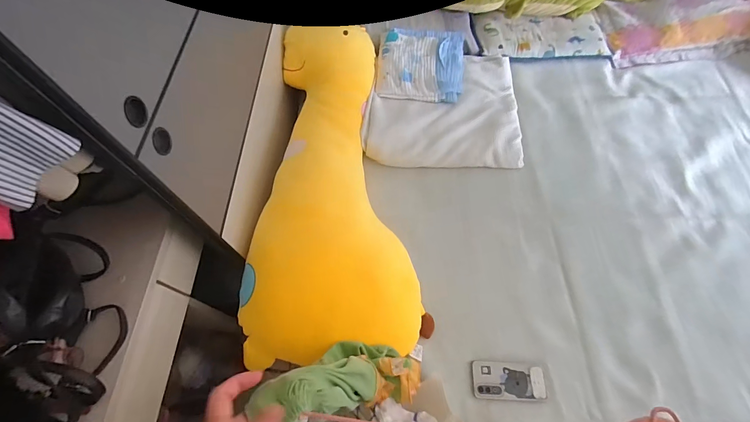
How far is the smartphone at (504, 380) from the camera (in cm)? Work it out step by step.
Opposite edges: (472, 379), (545, 383)
Real size across the line of sight ≈ 16.5 cm
Size in the image = √((545 - 472)² + (383 - 379)²) = 73 px
Focal length ≈ 330 px
Depth = focal length · real size / size in the image = 330 · 16.5 / 73 = 74.6 cm
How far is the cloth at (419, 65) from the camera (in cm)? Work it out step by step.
Opposite edges: (378, 66), (463, 65)
Real size across the line of sight ≈ 28.9 cm
Size in the image = √((463 - 378)² + (66 - 65)²) = 85 px
Depth = focal length · real size / size in the image = 330 · 28.9 / 85 = 112.2 cm
